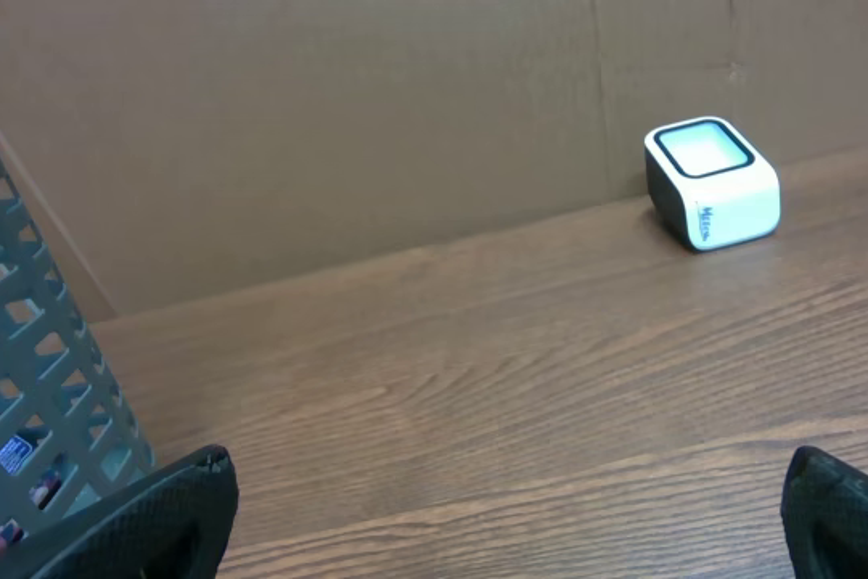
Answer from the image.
Prompt: how far do I still have to push forward to be even with the grey plastic basket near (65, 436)
Measure in cm. No need to be exact. Format: JSON
Response: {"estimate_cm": 12}

Prompt: By how much, and which way, is the grey plastic basket off to the side of the gripper? Measure in cm. No need to be exact. Format: JSON Positive means right.
Response: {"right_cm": -20}

